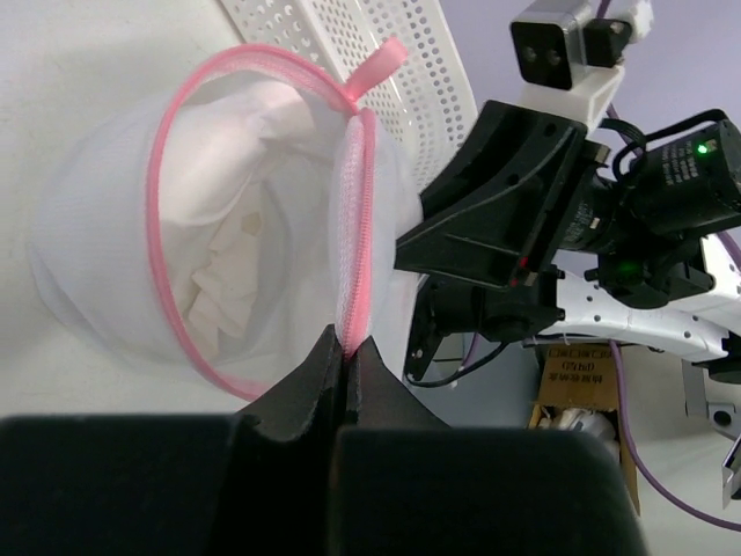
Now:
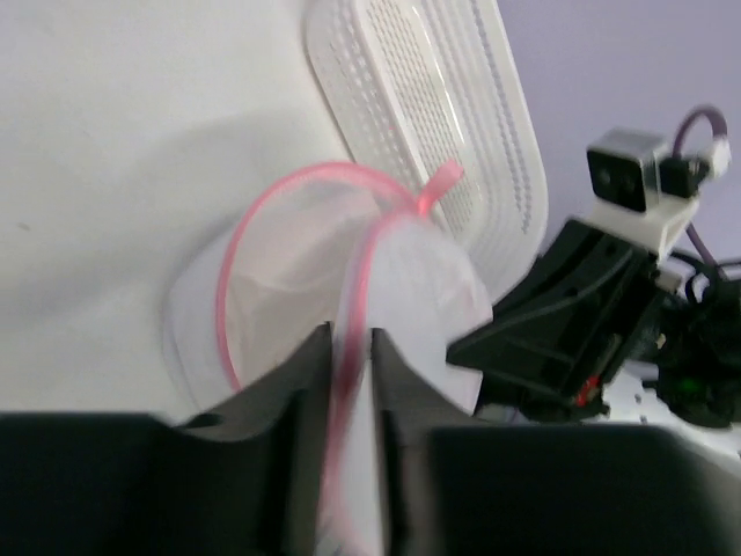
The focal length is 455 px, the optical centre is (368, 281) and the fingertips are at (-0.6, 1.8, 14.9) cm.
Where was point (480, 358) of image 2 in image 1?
[424, 260]
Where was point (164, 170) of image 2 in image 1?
[40, 93]
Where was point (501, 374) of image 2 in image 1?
[449, 274]
